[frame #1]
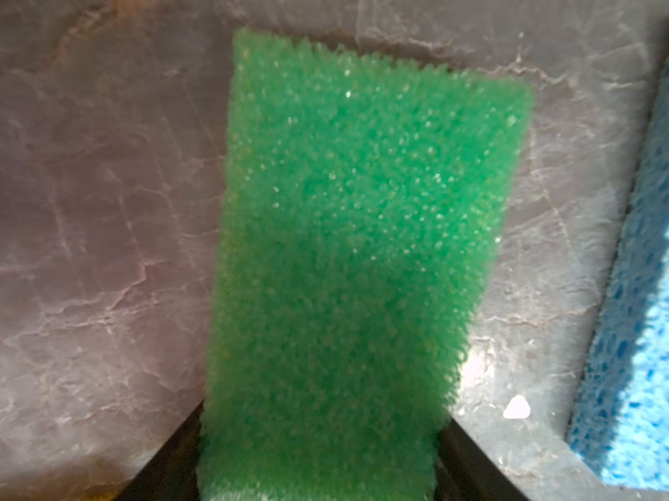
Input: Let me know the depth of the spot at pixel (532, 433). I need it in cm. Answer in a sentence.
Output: Relative to the camera, the spot at pixel (532, 433) sits at a depth of 10.5 cm.
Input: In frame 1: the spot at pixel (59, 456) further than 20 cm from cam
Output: No.
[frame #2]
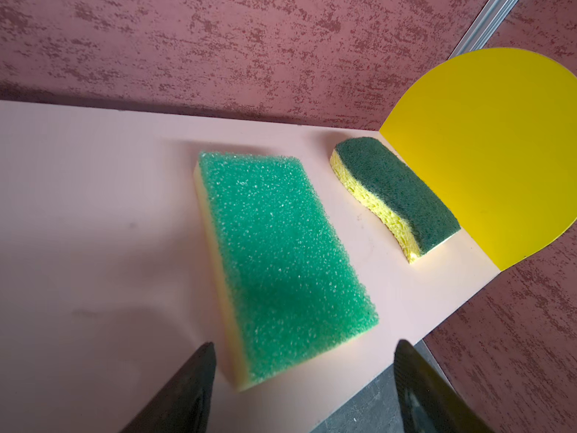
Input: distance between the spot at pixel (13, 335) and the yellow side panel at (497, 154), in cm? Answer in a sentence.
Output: Measured point to point, the spot at pixel (13, 335) and the yellow side panel at (497, 154) are 32.7 cm apart.
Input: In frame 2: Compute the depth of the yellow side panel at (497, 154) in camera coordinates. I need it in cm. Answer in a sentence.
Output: The yellow side panel at (497, 154) sits 21.8 cm from the camera.
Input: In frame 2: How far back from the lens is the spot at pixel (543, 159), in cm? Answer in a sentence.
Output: Looking through the camera, the spot at pixel (543, 159) is about 19.2 cm away.
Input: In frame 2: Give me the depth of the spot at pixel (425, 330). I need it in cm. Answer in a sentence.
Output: The spot at pixel (425, 330) sits 15.4 cm from the camera.
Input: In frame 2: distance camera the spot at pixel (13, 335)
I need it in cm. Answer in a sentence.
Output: The distance from the camera to the spot at pixel (13, 335) comes out to 9.2 cm.
